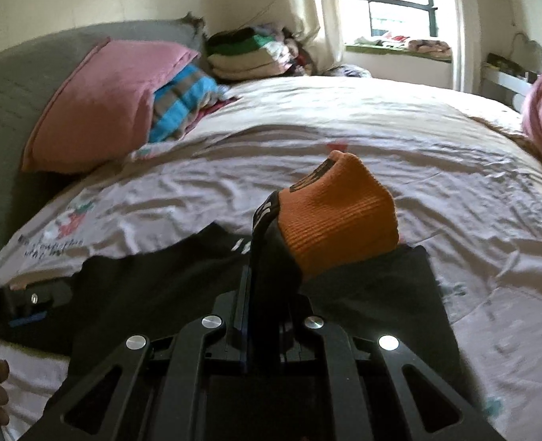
Operator: Find a pink pillow. Give the pixel, then the depth in inches. Answer 'N/A' if you can't see it.
Robot: (105, 108), 18.6in
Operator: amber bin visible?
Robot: Nope.
